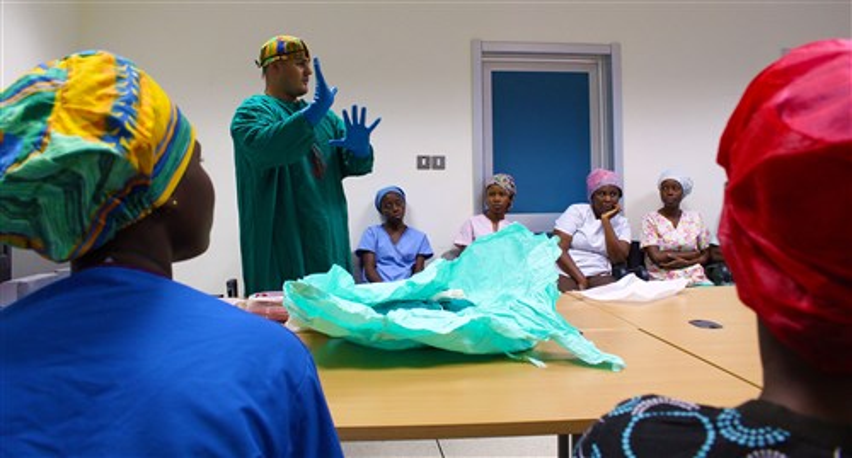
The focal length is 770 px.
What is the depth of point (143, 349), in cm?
126.9
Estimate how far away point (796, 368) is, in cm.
122.9
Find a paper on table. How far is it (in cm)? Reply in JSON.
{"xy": [636, 290], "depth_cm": 279.2}
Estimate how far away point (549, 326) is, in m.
1.980
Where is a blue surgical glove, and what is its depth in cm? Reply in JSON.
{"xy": [319, 97], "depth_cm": 264.6}
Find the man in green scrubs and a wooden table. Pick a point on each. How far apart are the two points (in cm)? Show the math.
Man in green scrubs: at (295, 169), depth: about 278.3 cm
Wooden table: at (508, 383), depth: about 180.1 cm
Difference across the image: about 88.3 cm
Depth difference = 278.3 - 180.1 = 98.2 cm
Total distance = sqrt(difference across the image^2 + depth difference^2) = sqrt(88.3^2 + 98.2^2) = 132.1 cm
